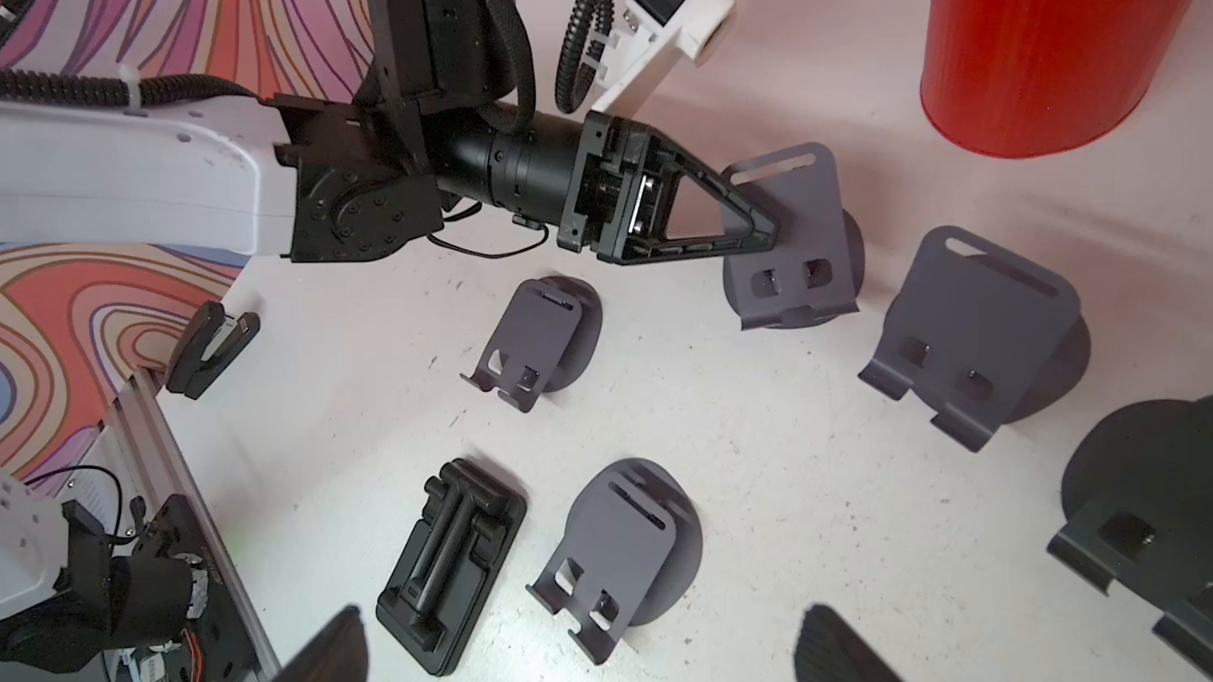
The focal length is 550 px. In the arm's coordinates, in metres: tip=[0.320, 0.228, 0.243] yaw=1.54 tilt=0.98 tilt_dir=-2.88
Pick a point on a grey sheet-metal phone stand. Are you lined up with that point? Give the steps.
Grey sheet-metal phone stand: pixel (807, 208)
Spot straight below the gripper: (771, 625)
Gap right in the image: about 0.053 m
Gap up in the image: about 0.183 m
Image right, in the arm's axes = (cos(yaw), sin(yaw)) = (cos(1.54), sin(1.54)) = (0.031, 1.000)
Image up, in the arm's axes = (-sin(yaw), cos(yaw)) = (-1.000, 0.031)
Move = gap right * image right + gap up * image up = 0.053 * (0.031, 1.000) + 0.183 * (-1.000, 0.031) = (-0.181, 0.059) m
Target = tip + move = (0.320, 0.228) + (-0.181, 0.059) = (0.139, 0.287) m
Length of the move = sqrt((-0.181)^2 + 0.059^2) = 0.190 m
Lined up (within 0.02 m)? 0.190 >= 0.02, so no
